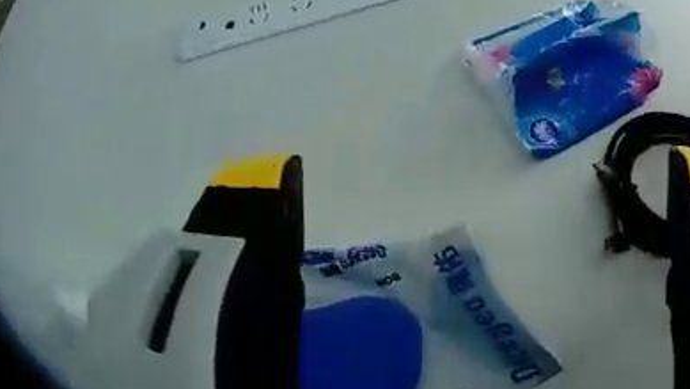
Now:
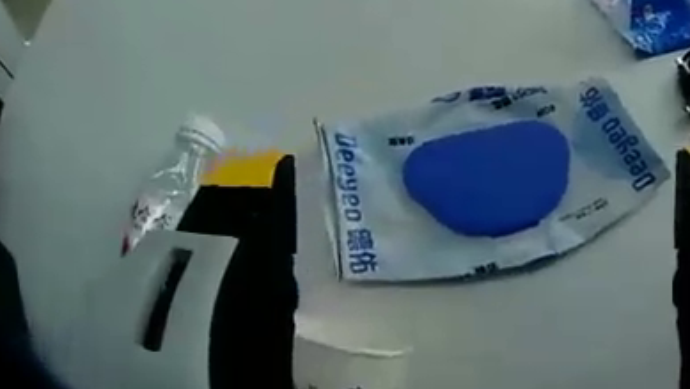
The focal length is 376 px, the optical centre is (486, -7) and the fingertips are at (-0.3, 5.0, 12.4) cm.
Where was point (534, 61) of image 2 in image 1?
[387, 183]
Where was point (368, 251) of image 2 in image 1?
out of view
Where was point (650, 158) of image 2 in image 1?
[532, 349]
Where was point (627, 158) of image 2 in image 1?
[500, 346]
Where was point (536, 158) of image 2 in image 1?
[379, 344]
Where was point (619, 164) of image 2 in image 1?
[491, 351]
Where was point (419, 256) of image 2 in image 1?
out of view
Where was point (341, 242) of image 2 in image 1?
out of view
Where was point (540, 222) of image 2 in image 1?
out of view
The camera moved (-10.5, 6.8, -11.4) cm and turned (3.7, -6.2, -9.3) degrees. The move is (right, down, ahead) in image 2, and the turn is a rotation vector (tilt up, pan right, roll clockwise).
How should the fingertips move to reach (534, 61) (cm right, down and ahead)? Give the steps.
Match in image 1: (387, 183)
Lens distortion: too large to triangulate
Depth: about 31.1 cm
Right of the camera: about 4.1 cm
Down from the camera: about 5.7 cm
From the fingertips = (right, down, depth) - fingertips = (4.1, 5.7, 31.1) - (-0.3, 5.0, 12.4) = (4.4, 0.7, 18.7) cm
Is that point where the fingertips would close? no
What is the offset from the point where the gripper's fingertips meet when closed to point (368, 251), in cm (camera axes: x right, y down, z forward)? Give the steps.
Match in image 1: out of view, so can't triangulate
Depth: about 16.5 cm
Right of the camera: about -6.6 cm
Down from the camera: about 14.3 cm
From the fingertips = (right, down, depth) - fingertips = (-6.6, 14.3, 16.5) - (-0.3, 5.0, 12.4) = (-6.3, 9.3, 4.1) cm
Is that point where the fingertips would close? no
